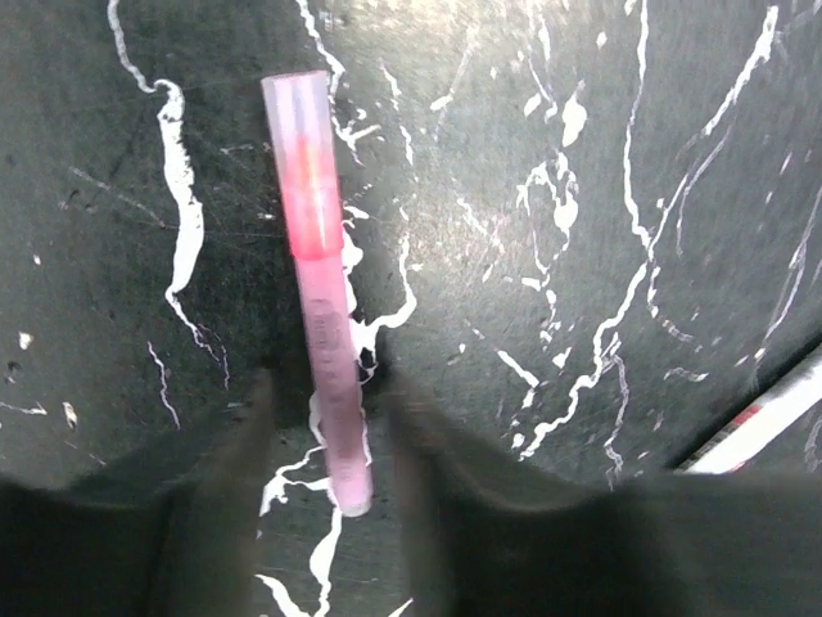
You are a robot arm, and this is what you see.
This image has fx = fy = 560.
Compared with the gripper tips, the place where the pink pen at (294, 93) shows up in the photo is higher.
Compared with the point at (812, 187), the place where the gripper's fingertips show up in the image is lower.
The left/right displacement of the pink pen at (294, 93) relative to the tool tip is 0.6 cm to the left.
